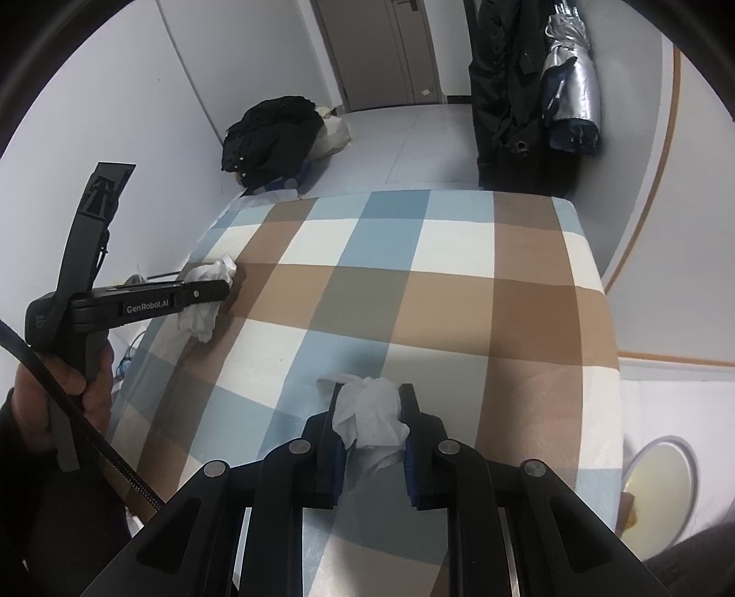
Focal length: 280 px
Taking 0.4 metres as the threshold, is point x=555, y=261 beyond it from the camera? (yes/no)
no
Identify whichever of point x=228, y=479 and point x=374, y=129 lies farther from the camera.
Point x=374, y=129 is farther.
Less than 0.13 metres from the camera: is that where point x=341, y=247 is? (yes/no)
no
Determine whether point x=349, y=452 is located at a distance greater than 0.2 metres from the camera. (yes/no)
no
